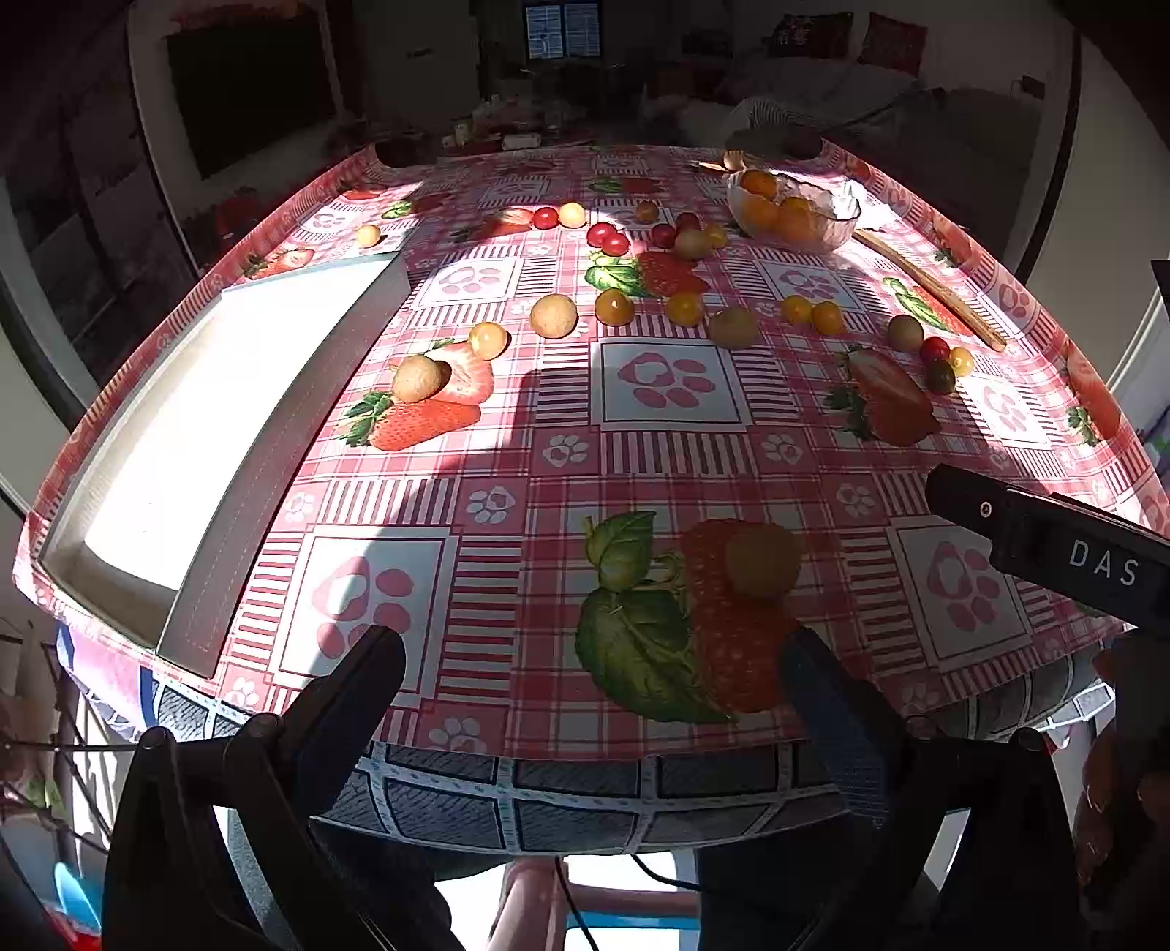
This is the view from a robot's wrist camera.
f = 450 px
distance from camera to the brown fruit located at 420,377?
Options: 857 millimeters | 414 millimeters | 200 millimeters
200 millimeters
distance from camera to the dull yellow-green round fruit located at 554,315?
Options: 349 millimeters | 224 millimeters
224 millimeters
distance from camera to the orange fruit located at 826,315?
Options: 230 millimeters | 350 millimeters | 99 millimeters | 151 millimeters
230 millimeters
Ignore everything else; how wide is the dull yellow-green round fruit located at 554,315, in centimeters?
2.5 centimeters
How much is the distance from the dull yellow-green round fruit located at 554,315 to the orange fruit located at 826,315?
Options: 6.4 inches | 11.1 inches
6.4 inches
